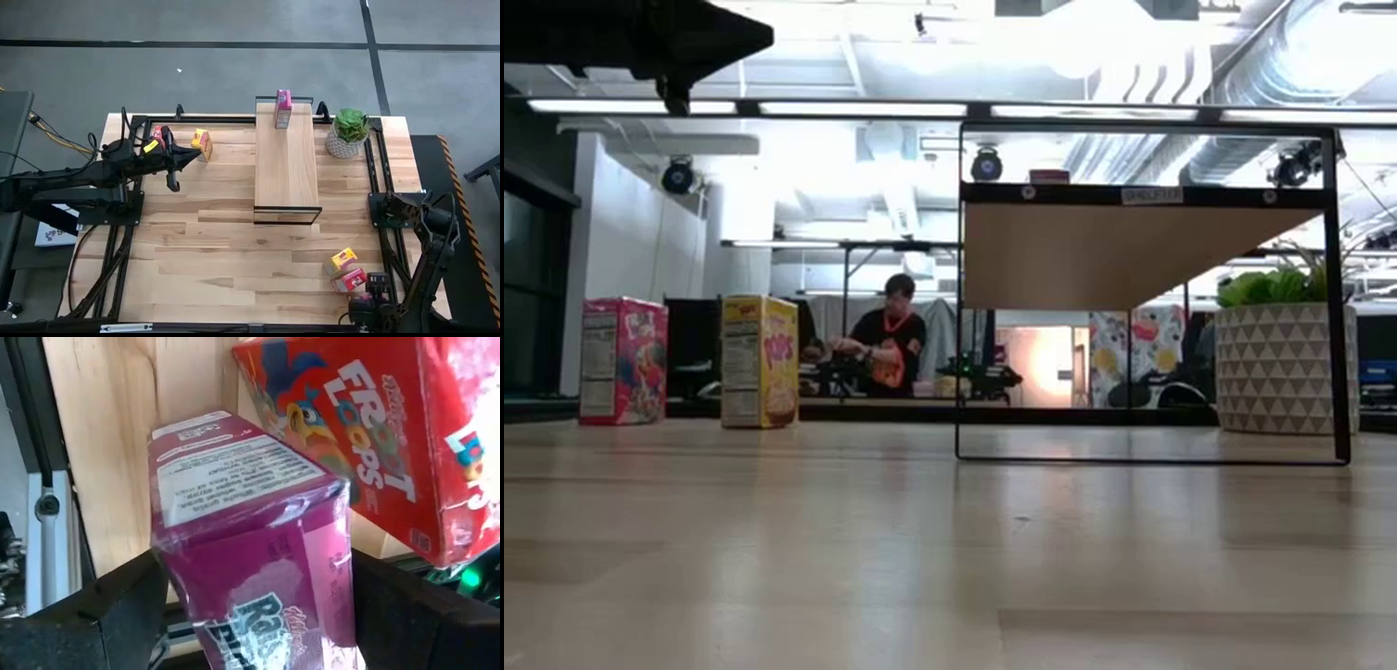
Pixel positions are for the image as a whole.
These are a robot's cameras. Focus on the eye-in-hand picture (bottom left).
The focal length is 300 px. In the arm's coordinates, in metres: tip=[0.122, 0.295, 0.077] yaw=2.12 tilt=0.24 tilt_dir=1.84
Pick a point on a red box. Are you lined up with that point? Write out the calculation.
Red box: at (366, 439)
Spot straight below the gripper: (255, 553)
Error right in the picture ≈ 0.031 m
Error up in the picture ≈ 0.042 m
Picture right, in the arm's axes = (cos(yaw), sin(yaw)) = (cos(2.12), sin(2.12)) = (-0.522, 0.853)
Picture up, in the arm's axes = (-sin(yaw), cos(yaw)) = (-0.853, -0.522)
Move = error right × picture right + error up × picture up = 0.031 × (-0.522, 0.853) + 0.042 × (-0.853, -0.522) = (-0.052, 0.005) m
Goal = tip + move = (0.122, 0.295) + (-0.052, 0.005) = (0.070, 0.300) m
Length of the move = √((-0.052)² + 0.005²) = 0.052 m
Lined up (within 0.02 m)? 0.052 ≥ 0.02, so no
